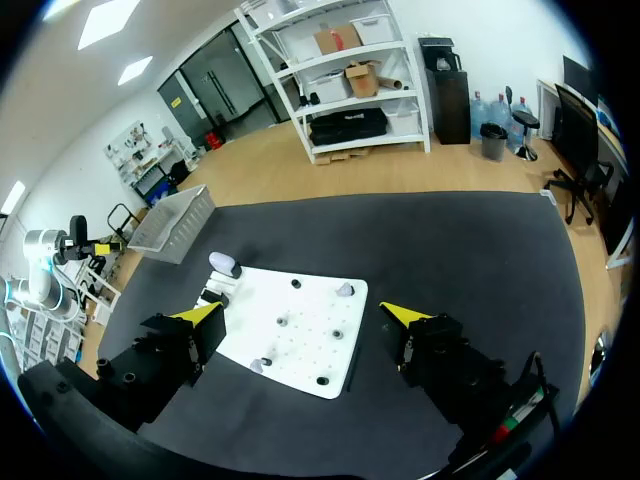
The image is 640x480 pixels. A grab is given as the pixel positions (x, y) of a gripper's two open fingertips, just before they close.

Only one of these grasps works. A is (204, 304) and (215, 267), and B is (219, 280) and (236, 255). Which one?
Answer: B

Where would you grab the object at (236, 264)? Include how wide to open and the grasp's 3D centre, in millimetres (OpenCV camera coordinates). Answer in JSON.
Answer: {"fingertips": [[221, 278], [234, 257]], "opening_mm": 47, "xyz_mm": [-143, 63, 359]}

